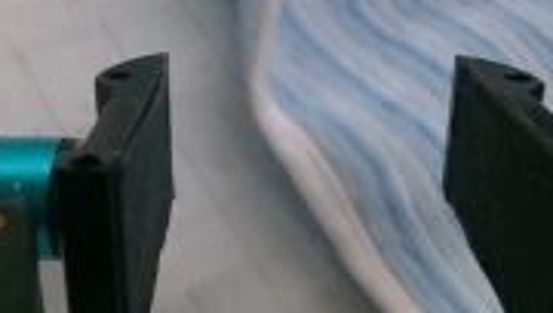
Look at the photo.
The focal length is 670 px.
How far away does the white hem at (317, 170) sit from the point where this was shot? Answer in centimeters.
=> Roughly 13.1 cm.
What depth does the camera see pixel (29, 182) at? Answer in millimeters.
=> Roughly 75 mm.
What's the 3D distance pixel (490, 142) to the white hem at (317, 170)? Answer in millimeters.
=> Roughly 45 mm.
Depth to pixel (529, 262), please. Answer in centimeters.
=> Roughly 8.2 cm.
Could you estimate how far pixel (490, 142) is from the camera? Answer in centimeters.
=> Roughly 9.2 cm.
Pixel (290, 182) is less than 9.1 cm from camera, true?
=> No.
